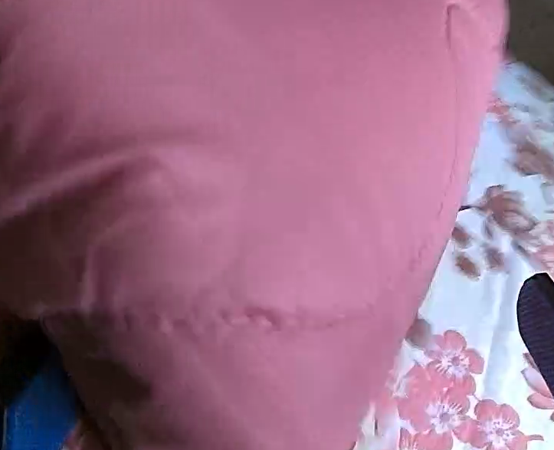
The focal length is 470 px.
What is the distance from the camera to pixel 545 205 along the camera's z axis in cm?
25.6

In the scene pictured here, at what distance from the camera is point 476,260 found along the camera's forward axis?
0.191 metres

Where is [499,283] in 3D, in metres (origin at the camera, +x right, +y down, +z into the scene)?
(0.094, 0.027, 0.186)

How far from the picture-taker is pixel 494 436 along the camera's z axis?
13.3 centimetres

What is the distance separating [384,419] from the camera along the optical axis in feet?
0.416

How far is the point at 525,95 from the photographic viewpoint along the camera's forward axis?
0.402 m

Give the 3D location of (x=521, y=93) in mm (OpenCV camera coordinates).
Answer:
(236, -122, 401)

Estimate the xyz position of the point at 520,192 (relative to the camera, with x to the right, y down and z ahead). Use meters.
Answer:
(0.142, -0.016, 0.252)

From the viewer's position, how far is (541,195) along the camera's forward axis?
26.2 centimetres

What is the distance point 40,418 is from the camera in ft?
0.239

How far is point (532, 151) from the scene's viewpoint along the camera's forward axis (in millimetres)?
307

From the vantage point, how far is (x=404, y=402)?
0.436ft
